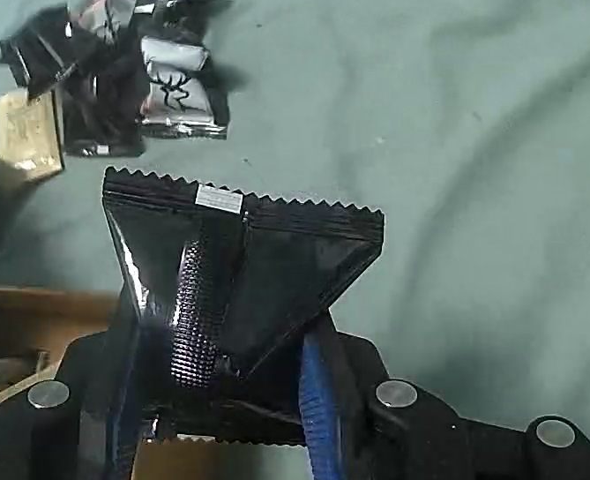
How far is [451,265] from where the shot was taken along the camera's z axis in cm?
22.5

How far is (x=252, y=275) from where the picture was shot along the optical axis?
10.6 centimetres

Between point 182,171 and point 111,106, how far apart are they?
5.8 centimetres

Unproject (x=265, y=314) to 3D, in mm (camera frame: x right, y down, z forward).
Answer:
(-5, 14, 103)

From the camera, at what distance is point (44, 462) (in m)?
0.067

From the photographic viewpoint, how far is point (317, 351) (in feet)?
0.320

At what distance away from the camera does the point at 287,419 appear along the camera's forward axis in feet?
0.349

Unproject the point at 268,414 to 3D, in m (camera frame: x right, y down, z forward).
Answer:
(-0.005, 0.035, 0.106)

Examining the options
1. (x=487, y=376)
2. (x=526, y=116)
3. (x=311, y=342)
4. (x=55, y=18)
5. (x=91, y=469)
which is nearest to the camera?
(x=91, y=469)

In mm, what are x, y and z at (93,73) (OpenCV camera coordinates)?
(-111, -91, 278)

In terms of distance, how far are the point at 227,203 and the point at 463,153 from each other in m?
0.157

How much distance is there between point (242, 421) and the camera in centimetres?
10.5

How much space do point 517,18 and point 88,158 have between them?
252 millimetres

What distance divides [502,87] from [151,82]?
0.177 meters

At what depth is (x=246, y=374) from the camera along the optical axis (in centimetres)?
10.1

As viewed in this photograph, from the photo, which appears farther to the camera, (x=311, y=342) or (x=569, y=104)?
(x=569, y=104)

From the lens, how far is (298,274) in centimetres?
10.7

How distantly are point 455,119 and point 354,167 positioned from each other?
0.171 feet

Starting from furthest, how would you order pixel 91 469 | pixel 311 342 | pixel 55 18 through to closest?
1. pixel 55 18
2. pixel 311 342
3. pixel 91 469

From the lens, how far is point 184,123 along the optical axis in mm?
284

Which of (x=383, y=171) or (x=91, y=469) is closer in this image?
(x=91, y=469)

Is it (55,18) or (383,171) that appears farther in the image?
(55,18)

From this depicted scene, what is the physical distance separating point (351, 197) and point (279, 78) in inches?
3.14
